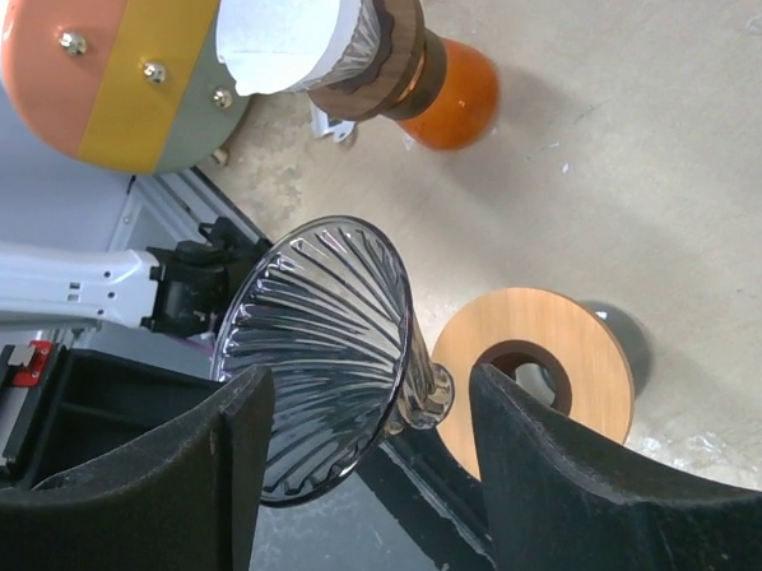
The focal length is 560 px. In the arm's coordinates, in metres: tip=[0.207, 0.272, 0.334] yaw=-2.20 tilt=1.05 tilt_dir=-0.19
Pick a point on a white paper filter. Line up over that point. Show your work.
White paper filter: pixel (296, 45)
Going straight down, the gripper lands at: (576, 343)
Offset right in the image ≈ -0.128 m
Offset up in the image ≈ 0.167 m
Image right, in the arm's axes = (cos(yaw), sin(yaw)) = (cos(-2.20), sin(-2.20)) = (-0.589, -0.808)
Image up, in the arm's axes = (-sin(yaw), cos(yaw)) = (0.808, -0.589)
Move = offset right · image right + offset up · image up = -0.128 · (-0.589, -0.808) + 0.167 · (0.808, -0.589) = (0.210, 0.005) m
Goal = tip + move = (0.207, 0.272) + (0.210, 0.005) = (0.417, 0.277) m
Distance to move = √(0.210² + 0.005²) = 0.210 m
Lined up already (within 0.02 m)? 0.210 ≥ 0.02, so no
